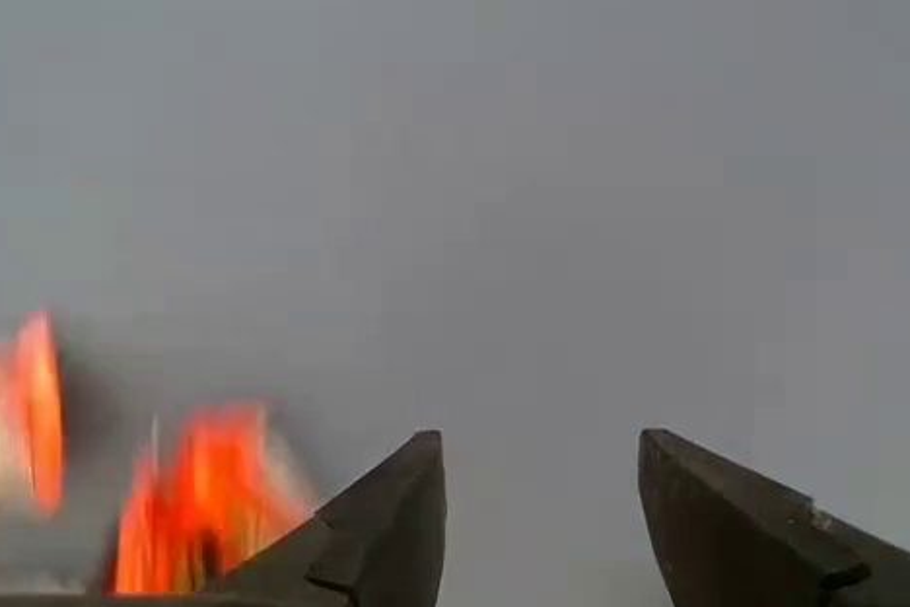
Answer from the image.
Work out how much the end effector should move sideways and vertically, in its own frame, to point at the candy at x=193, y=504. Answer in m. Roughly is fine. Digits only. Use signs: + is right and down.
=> (-0.08, 0.03)
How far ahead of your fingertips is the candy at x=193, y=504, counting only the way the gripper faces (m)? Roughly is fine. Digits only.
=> 0.04
